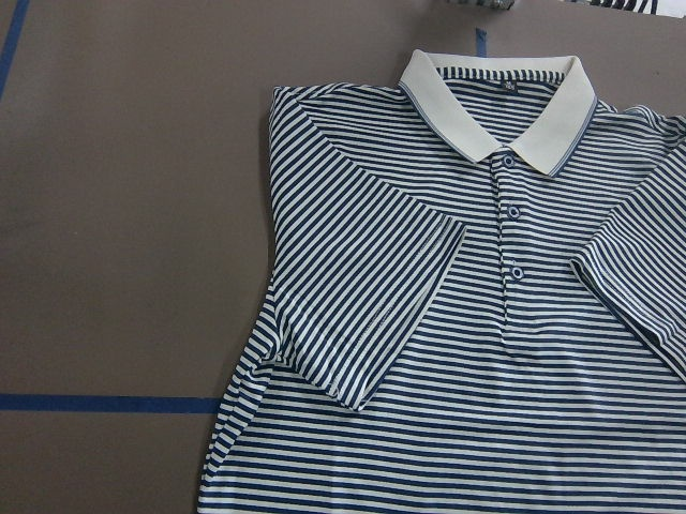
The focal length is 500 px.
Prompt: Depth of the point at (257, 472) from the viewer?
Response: approximately 32 centimeters

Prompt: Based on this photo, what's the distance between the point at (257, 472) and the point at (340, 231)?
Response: approximately 18 centimeters

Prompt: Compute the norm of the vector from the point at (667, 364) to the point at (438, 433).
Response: approximately 19 centimeters

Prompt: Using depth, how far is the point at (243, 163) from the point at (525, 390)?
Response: approximately 27 centimeters

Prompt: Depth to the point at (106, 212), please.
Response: approximately 36 centimeters

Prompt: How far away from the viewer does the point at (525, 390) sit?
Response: approximately 36 centimeters

